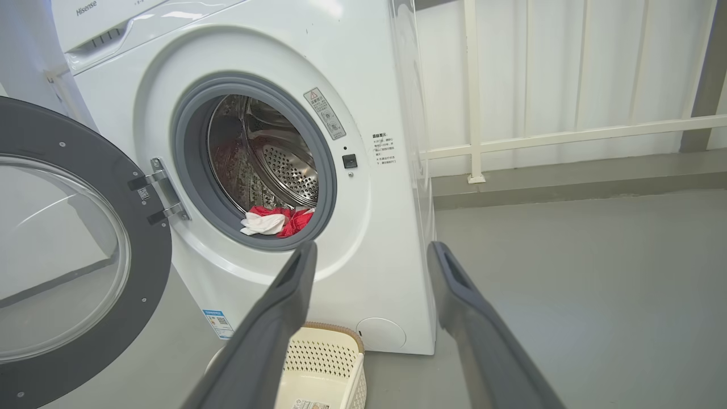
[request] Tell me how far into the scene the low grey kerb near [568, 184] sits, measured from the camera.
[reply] about 0.958m
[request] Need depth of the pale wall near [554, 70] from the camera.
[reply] about 0.921m
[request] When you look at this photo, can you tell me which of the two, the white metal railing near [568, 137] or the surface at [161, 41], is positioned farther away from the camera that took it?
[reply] the white metal railing near [568, 137]
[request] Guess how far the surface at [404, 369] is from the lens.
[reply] about 0.557m
